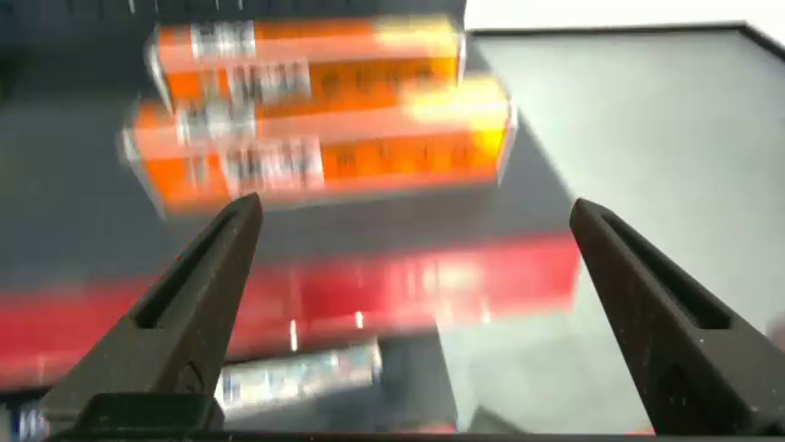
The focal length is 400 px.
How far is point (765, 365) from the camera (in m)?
0.07
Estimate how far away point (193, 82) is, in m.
0.24
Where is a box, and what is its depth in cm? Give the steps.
Location: (345, 60)
Endpoints: (149, 67), (463, 59)
Apparent size = sqrt((463 - 149)^2 + (67 - 59)^2) = 314 px
True size ≈ 19.2 cm
Distance from the camera = focal length * true size / apparent size = 400 * 19.2 / 314 = 24.5 cm
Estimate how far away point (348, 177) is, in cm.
22.6
